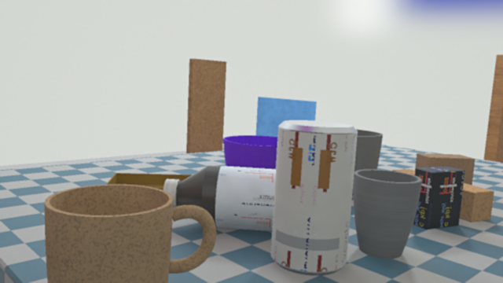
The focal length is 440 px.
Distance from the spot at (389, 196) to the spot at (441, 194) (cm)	14
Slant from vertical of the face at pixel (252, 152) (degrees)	5
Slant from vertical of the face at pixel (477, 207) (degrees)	0
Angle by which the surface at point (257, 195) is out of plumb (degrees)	22
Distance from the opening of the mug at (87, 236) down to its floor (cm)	6
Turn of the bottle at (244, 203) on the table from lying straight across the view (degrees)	3
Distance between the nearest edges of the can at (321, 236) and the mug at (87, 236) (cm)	6
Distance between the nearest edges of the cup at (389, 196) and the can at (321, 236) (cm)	2
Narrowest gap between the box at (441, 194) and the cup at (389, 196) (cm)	7
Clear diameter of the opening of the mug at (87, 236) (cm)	8
